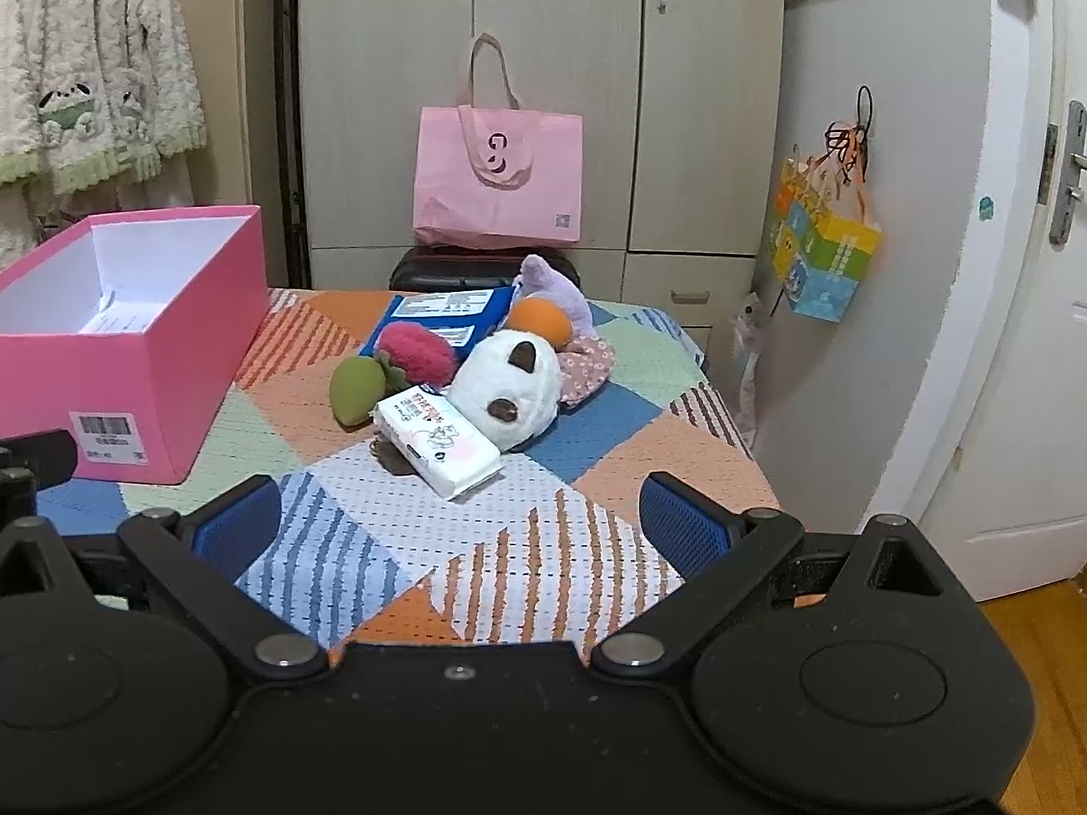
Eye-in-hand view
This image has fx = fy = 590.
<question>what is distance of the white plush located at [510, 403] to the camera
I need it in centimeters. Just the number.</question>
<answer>36.1</answer>
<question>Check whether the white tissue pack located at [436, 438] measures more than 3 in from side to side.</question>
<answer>no</answer>
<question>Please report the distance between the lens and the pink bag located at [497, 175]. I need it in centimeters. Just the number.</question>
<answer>107.7</answer>
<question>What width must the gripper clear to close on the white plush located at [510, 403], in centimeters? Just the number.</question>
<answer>7.0</answer>
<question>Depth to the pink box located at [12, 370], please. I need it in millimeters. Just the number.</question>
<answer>295</answer>
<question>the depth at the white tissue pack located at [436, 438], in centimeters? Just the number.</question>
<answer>36.3</answer>
